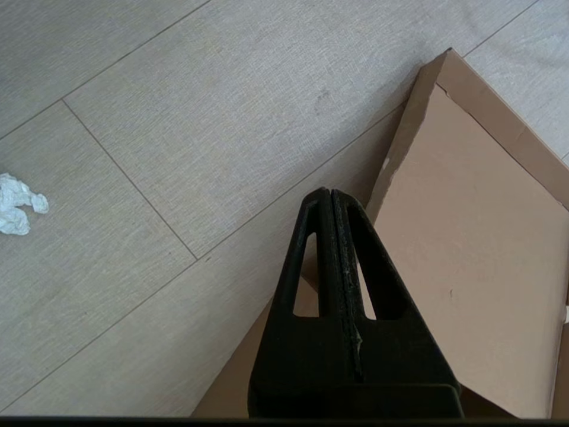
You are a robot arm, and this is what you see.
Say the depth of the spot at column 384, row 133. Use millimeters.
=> 455 mm.
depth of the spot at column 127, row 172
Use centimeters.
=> 39.0 cm.
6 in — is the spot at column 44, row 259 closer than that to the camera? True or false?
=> False.
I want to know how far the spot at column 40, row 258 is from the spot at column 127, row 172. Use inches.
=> 4.6 in.
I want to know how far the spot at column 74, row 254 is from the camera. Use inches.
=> 15.3 in.
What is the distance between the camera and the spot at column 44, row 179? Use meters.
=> 0.371 m.
